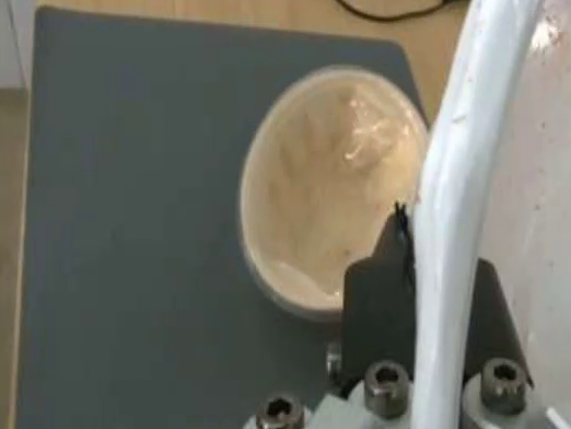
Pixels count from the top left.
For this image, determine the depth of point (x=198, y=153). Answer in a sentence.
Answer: Measured from the camera, point (x=198, y=153) is 48.8 cm away.
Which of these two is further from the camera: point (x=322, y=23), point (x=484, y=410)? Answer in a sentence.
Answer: Between point (x=484, y=410) and point (x=322, y=23), the one that lies farther from the camera is point (x=322, y=23).
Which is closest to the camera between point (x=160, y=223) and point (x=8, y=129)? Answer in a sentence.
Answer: Weighing point (x=160, y=223) against point (x=8, y=129) for camera distance, the nearer is point (x=160, y=223).
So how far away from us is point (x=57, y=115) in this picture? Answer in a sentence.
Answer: The distance from the camera to point (x=57, y=115) is 48.5 cm.
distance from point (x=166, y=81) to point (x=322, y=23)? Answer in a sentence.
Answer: The vector from point (x=166, y=81) to point (x=322, y=23) has a length of 20.6 cm.
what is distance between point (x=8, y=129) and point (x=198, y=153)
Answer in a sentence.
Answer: The vector from point (x=8, y=129) to point (x=198, y=153) has a length of 107.2 cm.
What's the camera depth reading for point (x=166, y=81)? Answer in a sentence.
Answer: The camera sees point (x=166, y=81) at a depth of 51.8 cm.
